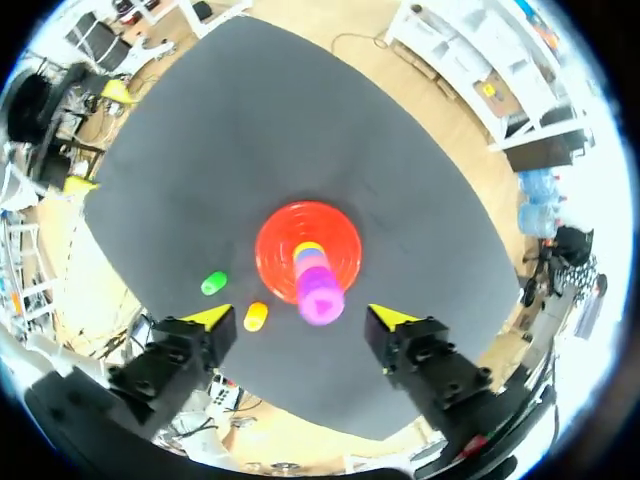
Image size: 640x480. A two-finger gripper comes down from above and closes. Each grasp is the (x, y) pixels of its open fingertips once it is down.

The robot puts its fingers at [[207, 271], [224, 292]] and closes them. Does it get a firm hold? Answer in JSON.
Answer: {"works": true}

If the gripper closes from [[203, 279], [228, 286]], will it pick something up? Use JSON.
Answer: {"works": true}

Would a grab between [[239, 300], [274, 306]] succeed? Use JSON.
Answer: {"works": false, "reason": "slips"}

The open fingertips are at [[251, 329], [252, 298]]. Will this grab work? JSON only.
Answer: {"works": true}

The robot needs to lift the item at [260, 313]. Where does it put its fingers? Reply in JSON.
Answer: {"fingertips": [[240, 317], [274, 320]]}

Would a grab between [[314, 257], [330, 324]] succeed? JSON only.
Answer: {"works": true}

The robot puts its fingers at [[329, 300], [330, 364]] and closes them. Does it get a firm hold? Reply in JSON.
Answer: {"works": false, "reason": "finger_hits_object"}

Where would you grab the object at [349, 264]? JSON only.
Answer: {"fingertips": [[287, 310], [352, 297]]}

